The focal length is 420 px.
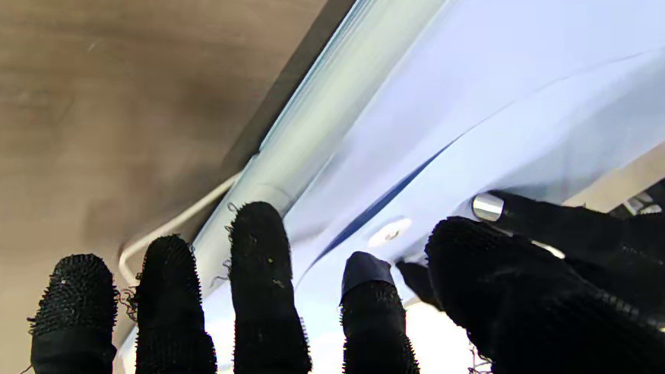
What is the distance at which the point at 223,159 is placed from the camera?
0.466ft

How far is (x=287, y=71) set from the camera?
12.4 centimetres

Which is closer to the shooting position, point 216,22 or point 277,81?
point 216,22

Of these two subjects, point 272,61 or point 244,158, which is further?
point 244,158

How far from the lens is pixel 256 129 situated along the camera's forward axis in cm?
13.8

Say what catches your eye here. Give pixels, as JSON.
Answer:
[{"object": "clasp", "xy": [389, 232]}, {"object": "envelope", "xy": [529, 83]}]

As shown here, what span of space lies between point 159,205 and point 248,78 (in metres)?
0.062

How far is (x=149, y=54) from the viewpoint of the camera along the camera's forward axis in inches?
3.81

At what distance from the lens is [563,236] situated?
0.742 ft

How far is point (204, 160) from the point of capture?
13.8cm

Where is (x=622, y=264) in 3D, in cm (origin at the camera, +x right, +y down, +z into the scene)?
(14.0, 3.8, 21.6)

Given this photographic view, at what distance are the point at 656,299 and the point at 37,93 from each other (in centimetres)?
26.5

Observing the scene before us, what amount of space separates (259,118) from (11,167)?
0.072m

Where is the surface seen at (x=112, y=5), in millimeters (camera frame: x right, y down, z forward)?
(-46, -38, 83)

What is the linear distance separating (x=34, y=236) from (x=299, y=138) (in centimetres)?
9.5

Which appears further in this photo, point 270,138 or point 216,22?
point 270,138

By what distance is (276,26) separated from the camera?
0.108 metres

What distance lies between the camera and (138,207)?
142 mm
